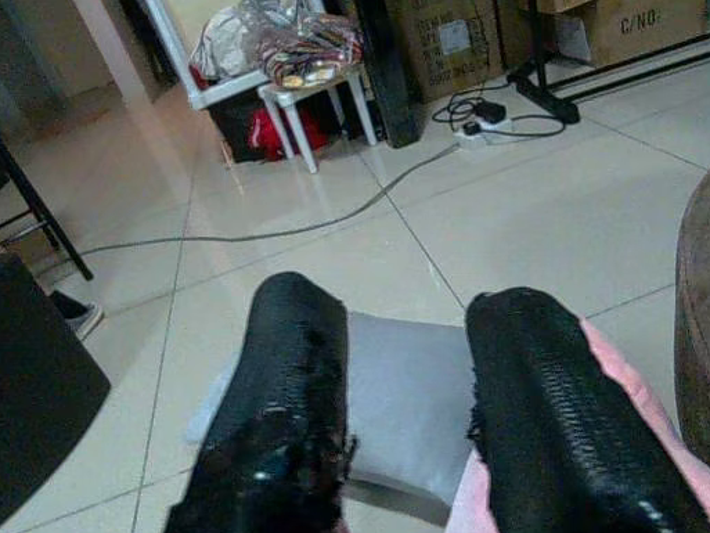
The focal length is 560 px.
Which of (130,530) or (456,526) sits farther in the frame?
(130,530)

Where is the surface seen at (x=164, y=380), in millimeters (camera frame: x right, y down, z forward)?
(-362, 216, 1087)

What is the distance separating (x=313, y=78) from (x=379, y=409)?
110.7cm

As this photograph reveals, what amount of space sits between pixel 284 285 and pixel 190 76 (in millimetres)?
1908

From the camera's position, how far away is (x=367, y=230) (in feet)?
4.32

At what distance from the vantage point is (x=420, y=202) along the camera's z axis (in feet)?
4.41

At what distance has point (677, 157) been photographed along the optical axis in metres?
1.17

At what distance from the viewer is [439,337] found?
30.00 inches

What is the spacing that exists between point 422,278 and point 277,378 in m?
1.04

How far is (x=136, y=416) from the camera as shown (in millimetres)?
1027

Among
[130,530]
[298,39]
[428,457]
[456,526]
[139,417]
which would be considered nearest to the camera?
[456,526]

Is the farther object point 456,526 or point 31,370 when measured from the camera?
point 31,370

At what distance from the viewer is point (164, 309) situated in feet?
4.29

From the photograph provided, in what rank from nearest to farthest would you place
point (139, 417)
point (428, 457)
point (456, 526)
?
point (456, 526) → point (428, 457) → point (139, 417)

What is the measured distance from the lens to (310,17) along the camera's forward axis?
4.939ft

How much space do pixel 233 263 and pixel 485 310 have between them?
1.33 m

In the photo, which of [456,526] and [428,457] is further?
[428,457]

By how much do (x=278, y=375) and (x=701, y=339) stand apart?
323mm

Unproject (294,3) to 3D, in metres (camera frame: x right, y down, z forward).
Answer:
(-0.159, -0.696, 1.488)

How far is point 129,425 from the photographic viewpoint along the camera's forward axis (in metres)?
1.01

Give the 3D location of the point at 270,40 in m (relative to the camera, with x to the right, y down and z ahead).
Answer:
(-0.232, -0.626, 1.564)

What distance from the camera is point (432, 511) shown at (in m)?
0.70

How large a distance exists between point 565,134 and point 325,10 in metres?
0.92
